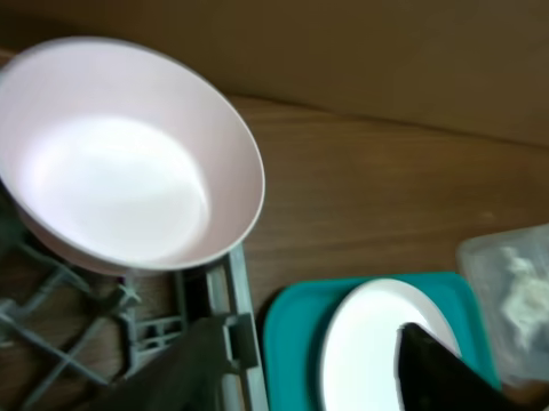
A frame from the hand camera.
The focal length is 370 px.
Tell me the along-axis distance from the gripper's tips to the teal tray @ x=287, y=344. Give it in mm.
167
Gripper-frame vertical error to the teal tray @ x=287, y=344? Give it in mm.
179 down
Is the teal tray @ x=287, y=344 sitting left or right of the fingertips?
left
